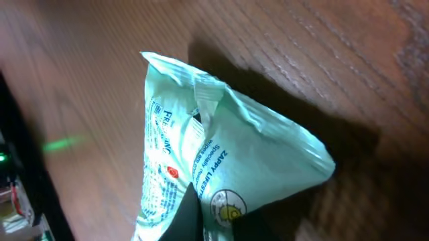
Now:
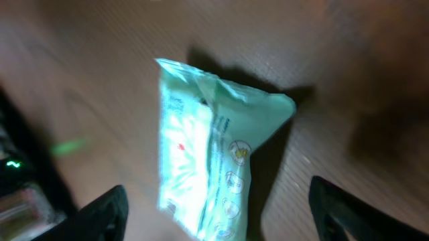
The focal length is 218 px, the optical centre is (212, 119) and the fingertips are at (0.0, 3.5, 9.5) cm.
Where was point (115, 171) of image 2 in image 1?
[100, 181]
